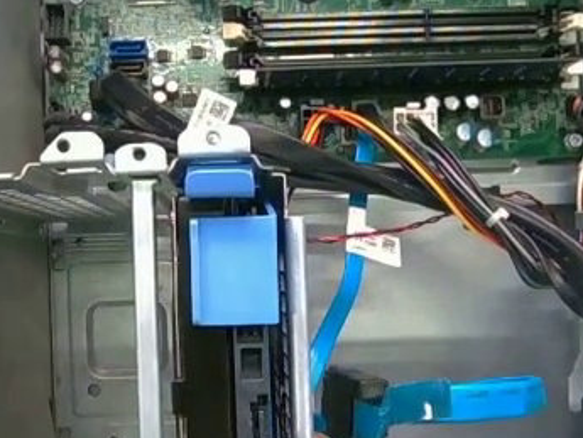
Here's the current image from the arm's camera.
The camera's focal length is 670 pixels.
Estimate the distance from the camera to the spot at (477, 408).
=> 0.193 m
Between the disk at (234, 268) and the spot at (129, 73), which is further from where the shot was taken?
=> the spot at (129, 73)
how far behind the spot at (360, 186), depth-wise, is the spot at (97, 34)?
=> 0.045 m
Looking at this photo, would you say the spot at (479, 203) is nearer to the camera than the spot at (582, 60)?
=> yes
